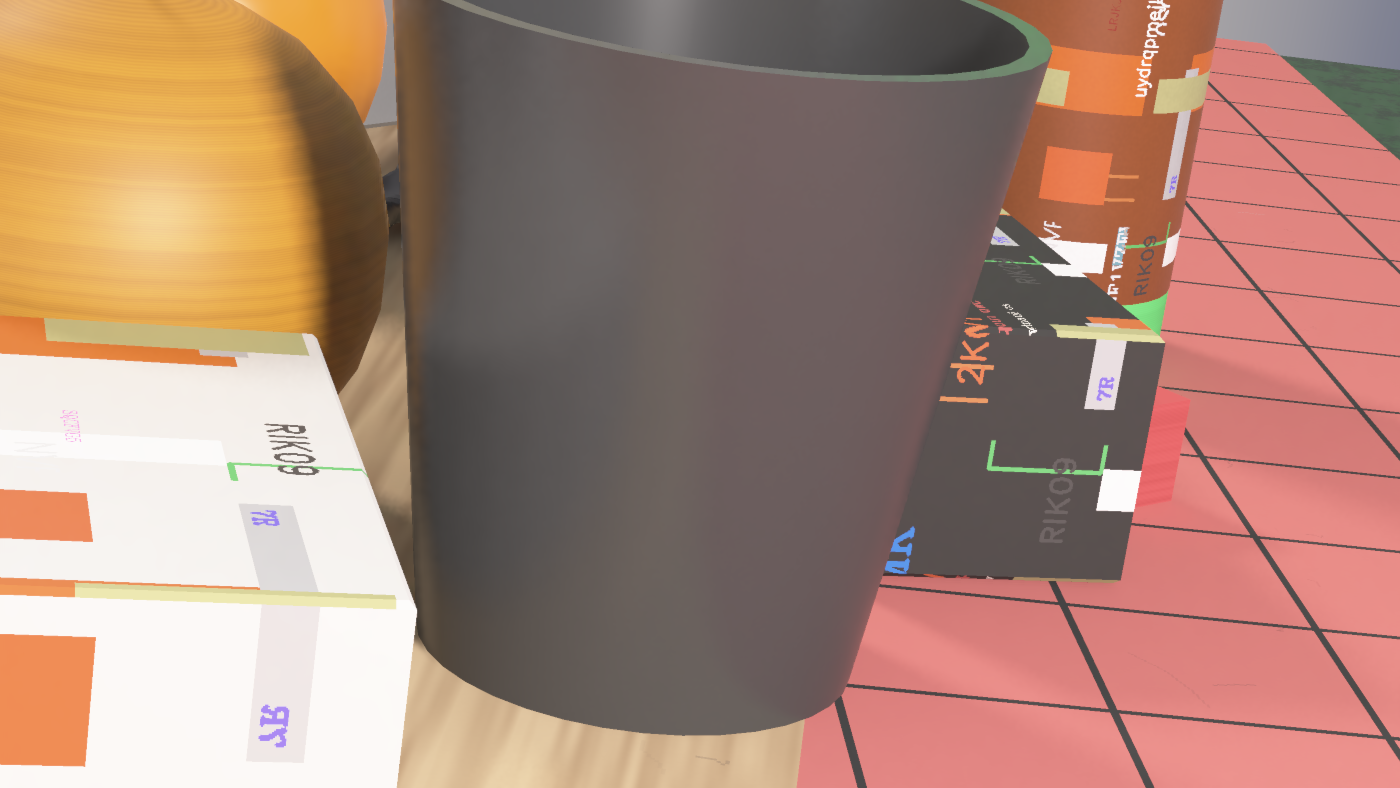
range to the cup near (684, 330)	38 centimetres.
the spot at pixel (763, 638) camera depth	40 centimetres.
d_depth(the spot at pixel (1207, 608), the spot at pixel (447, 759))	9 centimetres.
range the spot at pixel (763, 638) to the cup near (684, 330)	5 centimetres.
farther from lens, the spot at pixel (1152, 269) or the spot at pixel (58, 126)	The spot at pixel (1152, 269).
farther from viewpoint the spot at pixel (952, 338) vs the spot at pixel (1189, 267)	The spot at pixel (1189, 267).
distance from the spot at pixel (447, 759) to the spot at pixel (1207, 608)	14 centimetres.
